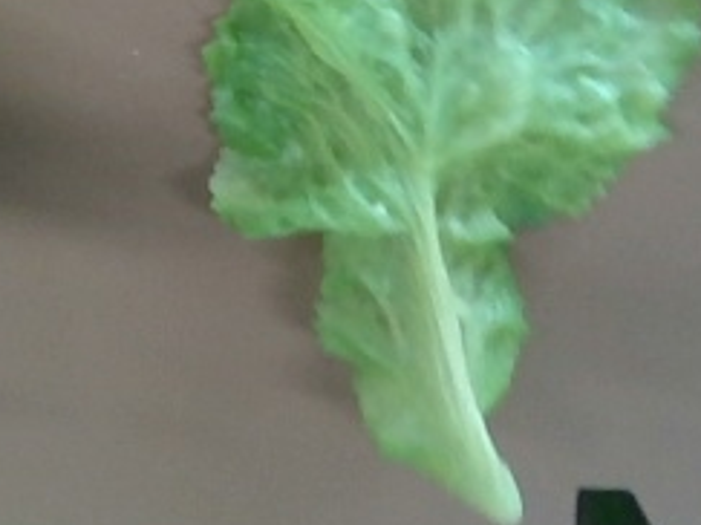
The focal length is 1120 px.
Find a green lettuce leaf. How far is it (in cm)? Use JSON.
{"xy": [460, 30], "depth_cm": 25.8}
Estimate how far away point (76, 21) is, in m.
0.276
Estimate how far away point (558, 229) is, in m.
0.297
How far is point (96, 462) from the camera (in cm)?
33.1
